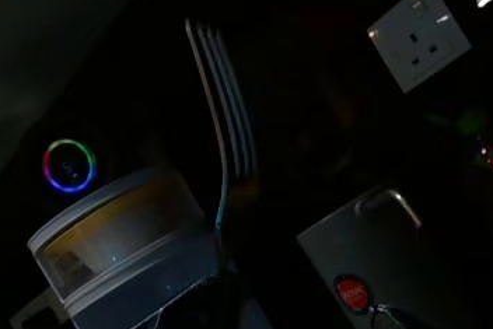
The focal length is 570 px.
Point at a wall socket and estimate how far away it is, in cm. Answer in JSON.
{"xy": [420, 34], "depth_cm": 57.4}
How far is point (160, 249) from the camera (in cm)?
69.9
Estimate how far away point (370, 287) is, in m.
0.558
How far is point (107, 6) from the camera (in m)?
0.729
